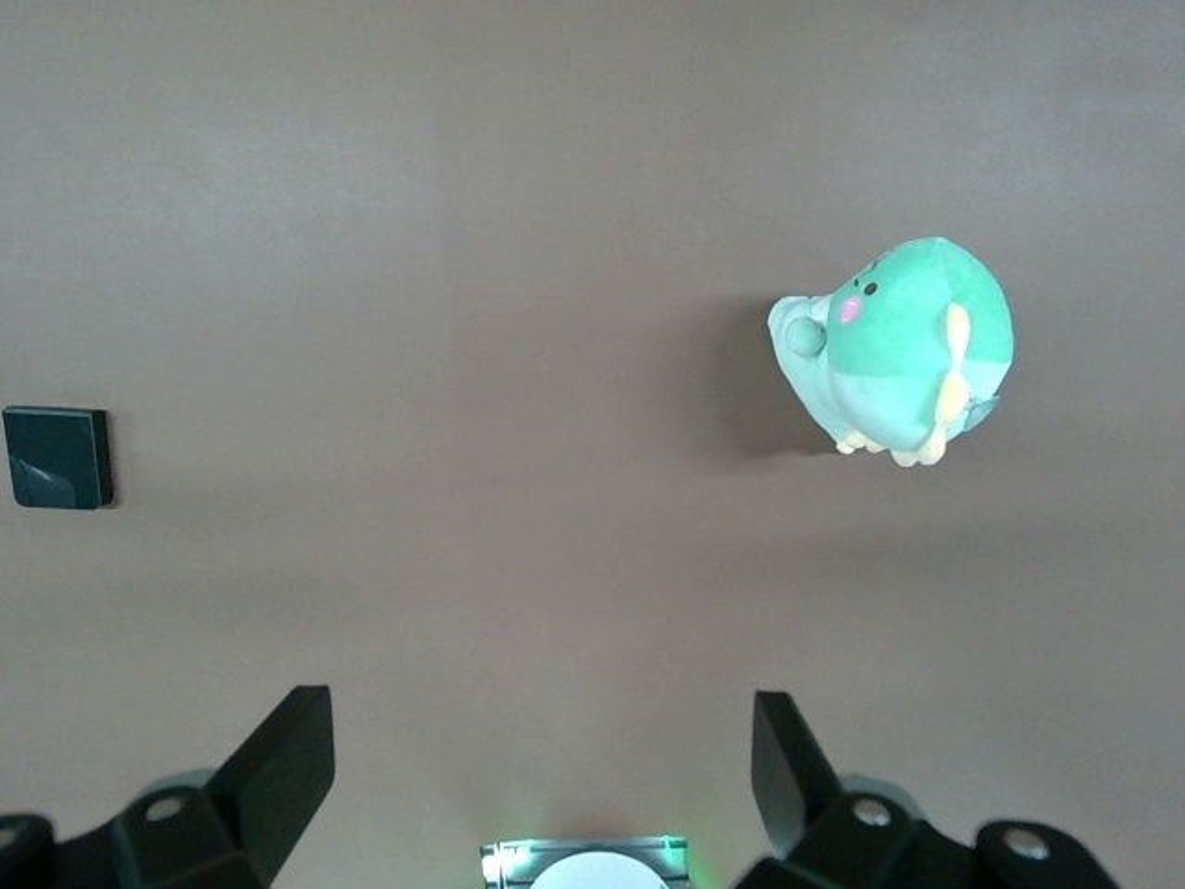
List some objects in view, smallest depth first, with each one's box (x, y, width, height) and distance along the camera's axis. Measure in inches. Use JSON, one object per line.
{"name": "teal dinosaur plush toy", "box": [768, 237, 245, 230], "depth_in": 15.9}
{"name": "dark green square box", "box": [2, 406, 111, 103], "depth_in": 23.0}

